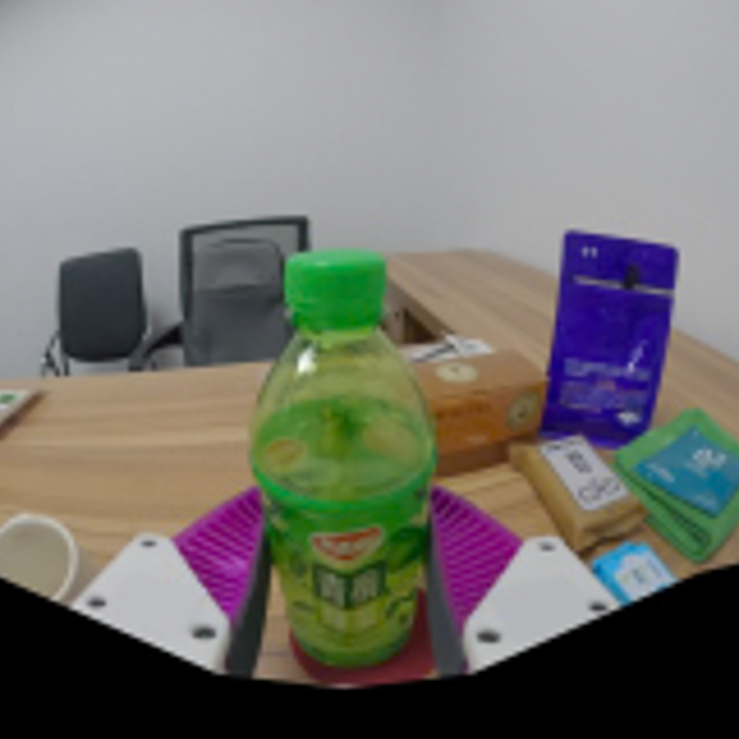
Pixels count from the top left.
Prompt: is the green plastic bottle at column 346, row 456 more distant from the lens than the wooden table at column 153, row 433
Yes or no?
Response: No

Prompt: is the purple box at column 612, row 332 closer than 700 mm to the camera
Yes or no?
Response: Yes

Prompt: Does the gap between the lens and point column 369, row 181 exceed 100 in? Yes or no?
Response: No

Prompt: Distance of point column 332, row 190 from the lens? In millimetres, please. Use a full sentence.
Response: From the lens, point column 332, row 190 is about 1445 mm away.

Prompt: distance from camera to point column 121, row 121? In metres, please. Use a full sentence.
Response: Measured from the camera, point column 121, row 121 is 1.115 m away.

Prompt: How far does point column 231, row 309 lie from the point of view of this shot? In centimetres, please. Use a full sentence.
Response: The range from the camera to point column 231, row 309 is 101.3 cm.

